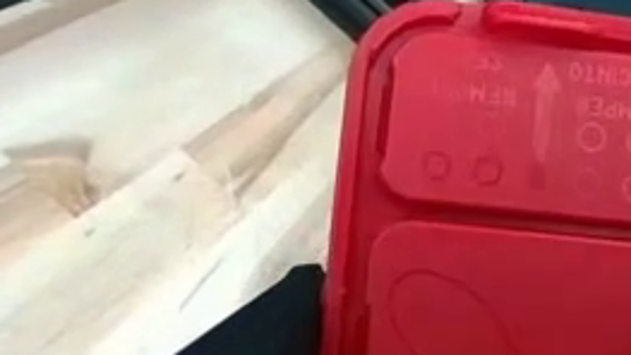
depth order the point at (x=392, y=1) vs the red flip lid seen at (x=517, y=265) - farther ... The point at (x=392, y=1).
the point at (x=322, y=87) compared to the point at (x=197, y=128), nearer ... The point at (x=197, y=128).
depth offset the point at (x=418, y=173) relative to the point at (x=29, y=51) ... -27.4 cm.
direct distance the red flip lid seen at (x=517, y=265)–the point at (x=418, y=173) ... 1.6 cm.
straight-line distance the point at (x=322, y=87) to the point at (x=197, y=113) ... 8.3 cm.
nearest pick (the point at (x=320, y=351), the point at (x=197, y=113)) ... The point at (x=320, y=351).
